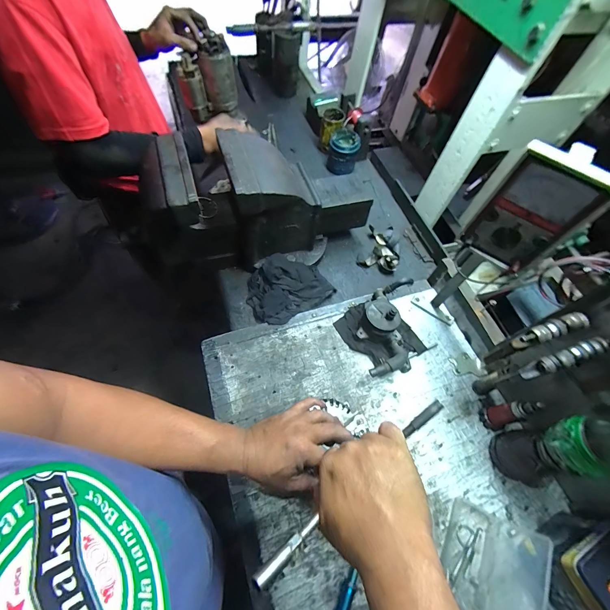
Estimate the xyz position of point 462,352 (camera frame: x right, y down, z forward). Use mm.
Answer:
(363, 110, 696)

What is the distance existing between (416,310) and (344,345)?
0.209 m

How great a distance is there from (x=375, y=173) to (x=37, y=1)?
2.811 ft

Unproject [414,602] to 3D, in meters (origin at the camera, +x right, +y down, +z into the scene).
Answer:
(0.076, 0.207, 0.210)

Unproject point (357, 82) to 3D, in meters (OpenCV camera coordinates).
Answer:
(0.223, -0.938, 1.270)

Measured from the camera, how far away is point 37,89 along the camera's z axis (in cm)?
45.6

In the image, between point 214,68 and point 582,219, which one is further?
point 214,68

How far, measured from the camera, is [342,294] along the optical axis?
2.580 ft

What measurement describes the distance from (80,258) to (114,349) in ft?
1.693

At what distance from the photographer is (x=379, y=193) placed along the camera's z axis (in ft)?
3.316

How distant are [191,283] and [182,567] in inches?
56.50

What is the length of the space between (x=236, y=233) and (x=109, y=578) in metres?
0.574

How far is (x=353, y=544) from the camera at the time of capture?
25.4 centimetres

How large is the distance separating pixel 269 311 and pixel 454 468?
0.487 meters

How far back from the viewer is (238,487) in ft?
1.732

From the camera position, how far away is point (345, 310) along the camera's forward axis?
28.59 inches

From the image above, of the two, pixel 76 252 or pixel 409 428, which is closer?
pixel 409 428

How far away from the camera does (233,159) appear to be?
1.868 ft

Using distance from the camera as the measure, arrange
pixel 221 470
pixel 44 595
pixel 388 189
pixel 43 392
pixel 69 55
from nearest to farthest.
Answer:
1. pixel 44 595
2. pixel 43 392
3. pixel 221 470
4. pixel 69 55
5. pixel 388 189

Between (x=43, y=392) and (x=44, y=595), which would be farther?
(x=43, y=392)

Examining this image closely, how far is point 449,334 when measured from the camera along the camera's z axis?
0.718 meters

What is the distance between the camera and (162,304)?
63.62 inches

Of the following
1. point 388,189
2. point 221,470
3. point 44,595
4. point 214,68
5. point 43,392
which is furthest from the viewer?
point 388,189
